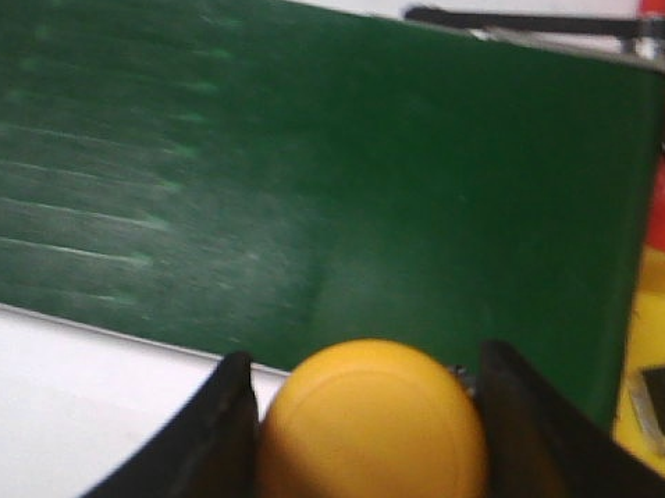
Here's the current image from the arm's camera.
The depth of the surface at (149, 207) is 10.3 inches.
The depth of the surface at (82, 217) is 10.3 inches.
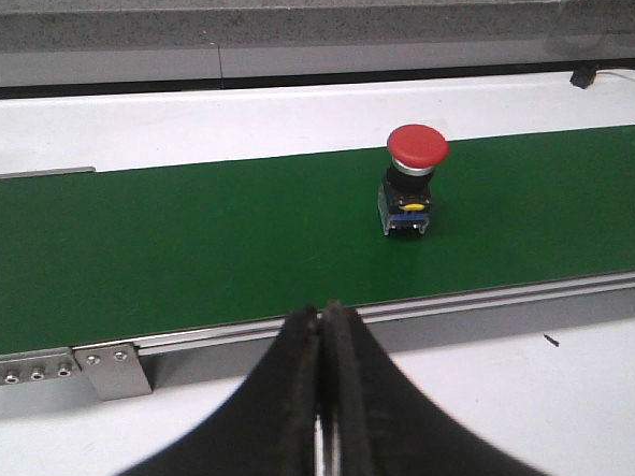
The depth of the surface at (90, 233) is 14.4 inches.
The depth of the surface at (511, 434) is 14.0 inches.
